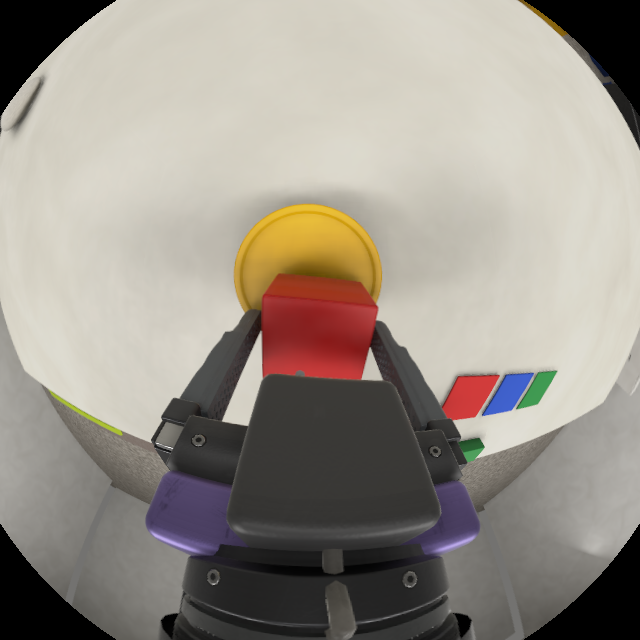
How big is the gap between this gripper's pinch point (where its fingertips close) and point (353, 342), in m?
0.052

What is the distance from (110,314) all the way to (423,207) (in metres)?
0.420

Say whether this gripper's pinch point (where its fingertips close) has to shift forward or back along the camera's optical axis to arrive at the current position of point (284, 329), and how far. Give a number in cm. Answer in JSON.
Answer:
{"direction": "back", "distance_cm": 5.1}

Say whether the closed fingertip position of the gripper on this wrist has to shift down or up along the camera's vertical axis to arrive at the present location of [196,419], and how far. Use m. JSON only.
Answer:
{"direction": "down", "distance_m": 0.026}

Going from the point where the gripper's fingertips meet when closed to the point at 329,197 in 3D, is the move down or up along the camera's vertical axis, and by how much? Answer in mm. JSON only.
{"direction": "up", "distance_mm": 116}

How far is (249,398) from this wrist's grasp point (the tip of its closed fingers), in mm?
181

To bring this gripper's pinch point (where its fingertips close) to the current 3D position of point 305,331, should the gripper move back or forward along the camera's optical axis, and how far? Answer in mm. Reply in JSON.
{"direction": "back", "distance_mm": 50}

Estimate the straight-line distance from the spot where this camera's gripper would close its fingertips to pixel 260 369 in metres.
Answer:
0.132

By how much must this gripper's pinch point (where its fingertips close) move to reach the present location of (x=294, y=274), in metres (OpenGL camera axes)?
(-0.015, 0.036, 0.010)

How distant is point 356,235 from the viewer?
147 millimetres

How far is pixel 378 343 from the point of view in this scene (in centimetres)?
14.5

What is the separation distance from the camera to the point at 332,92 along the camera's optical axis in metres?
0.141

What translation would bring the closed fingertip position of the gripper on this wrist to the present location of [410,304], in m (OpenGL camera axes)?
(0.101, 0.021, -0.065)

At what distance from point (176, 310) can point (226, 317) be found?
67mm

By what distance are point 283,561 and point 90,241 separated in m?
0.380

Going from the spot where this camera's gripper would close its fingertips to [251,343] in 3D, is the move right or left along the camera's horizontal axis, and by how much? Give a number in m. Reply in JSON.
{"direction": "left", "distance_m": 0.040}

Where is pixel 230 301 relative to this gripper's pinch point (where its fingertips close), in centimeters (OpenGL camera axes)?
(-9.2, 2.3, -6.1)

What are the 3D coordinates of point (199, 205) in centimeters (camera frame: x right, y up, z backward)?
(-12.0, 11.4, -18.6)

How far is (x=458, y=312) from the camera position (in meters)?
0.238

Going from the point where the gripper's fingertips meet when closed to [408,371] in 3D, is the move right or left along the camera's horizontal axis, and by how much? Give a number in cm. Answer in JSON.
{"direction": "right", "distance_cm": 4.8}
